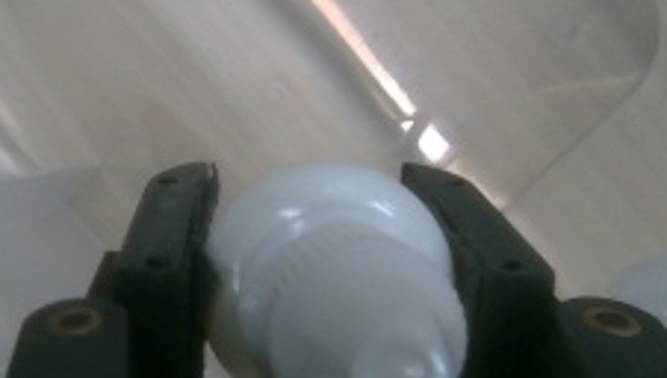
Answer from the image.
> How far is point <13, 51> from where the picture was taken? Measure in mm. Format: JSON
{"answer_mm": 180}
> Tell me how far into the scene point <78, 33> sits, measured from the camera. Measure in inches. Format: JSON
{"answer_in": 7.2}
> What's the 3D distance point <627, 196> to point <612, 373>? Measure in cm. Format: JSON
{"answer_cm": 16.0}
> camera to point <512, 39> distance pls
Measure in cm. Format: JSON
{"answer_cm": 20.1}
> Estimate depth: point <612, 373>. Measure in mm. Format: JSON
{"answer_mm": 66}
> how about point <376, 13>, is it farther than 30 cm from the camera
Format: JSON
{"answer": false}
